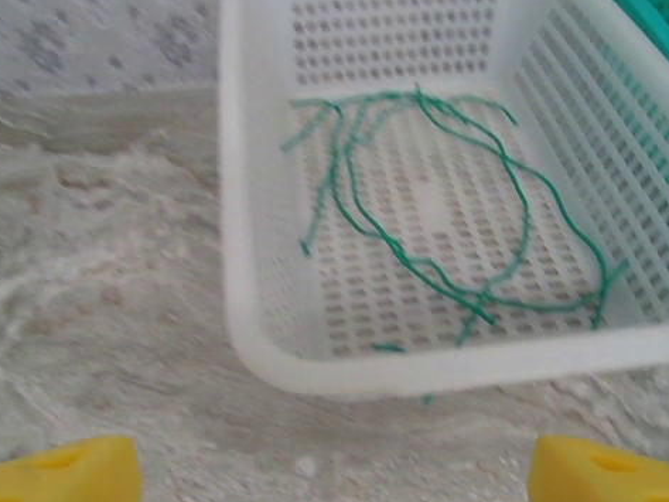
How far apart are the jaw tips and the white basket at <236, 215>? Tell me briefly. -> 0.179 meters from the fingertips.
